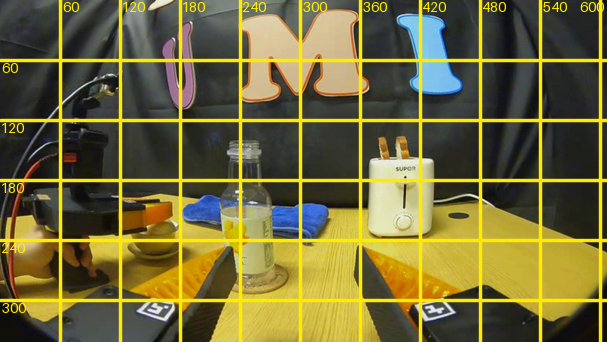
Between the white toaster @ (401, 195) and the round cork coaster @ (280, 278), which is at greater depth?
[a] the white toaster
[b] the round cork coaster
a
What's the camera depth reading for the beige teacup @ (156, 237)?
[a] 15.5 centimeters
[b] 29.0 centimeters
b
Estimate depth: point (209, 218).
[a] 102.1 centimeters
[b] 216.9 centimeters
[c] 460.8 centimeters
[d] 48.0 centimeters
d
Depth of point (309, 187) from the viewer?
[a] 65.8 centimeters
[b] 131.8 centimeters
a
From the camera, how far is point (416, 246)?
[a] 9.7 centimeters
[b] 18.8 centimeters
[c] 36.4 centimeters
c
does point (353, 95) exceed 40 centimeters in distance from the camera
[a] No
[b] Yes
b
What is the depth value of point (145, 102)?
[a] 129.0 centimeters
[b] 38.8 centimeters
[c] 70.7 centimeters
c
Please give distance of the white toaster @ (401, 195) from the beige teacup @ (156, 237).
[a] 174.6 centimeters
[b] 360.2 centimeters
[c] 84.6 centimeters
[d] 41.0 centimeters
d
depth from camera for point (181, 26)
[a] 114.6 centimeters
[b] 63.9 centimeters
b
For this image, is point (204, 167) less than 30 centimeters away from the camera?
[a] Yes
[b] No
b
